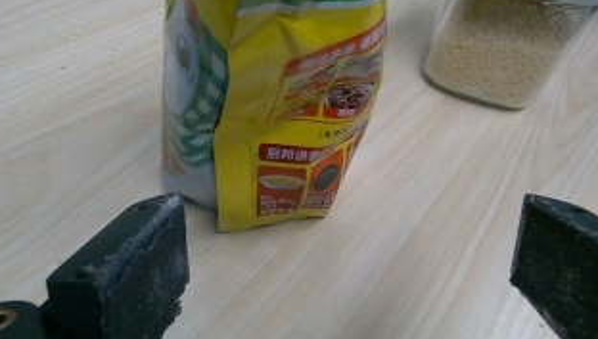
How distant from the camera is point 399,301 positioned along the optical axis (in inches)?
6.18

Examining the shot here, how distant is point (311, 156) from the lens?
14.1cm

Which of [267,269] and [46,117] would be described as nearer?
[267,269]

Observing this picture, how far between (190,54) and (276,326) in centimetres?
9.5

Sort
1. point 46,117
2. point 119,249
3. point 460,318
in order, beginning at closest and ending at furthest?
point 119,249
point 460,318
point 46,117

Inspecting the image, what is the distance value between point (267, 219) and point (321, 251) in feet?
0.085

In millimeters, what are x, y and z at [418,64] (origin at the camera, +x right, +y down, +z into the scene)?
(77, -67, 267)

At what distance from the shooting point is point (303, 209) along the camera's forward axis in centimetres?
16.5

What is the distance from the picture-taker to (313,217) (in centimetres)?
17.8

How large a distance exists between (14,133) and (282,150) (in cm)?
13.6

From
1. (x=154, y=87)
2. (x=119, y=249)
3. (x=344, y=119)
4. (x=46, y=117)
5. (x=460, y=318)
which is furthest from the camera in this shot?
(x=154, y=87)

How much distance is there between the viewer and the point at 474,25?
0.715ft

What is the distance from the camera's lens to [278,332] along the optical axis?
0.475ft

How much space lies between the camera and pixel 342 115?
5.20 inches

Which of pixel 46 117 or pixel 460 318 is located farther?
pixel 46 117

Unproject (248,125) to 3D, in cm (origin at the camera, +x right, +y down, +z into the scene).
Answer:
(-1.5, -1.3, 12.5)

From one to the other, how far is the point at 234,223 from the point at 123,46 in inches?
5.71

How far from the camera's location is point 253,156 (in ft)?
0.448

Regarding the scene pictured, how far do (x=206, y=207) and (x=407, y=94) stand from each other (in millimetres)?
138

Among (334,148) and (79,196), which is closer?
(334,148)

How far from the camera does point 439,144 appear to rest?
0.219 meters

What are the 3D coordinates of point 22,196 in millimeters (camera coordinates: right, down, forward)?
(-111, 11, 170)

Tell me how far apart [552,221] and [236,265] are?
11.3cm
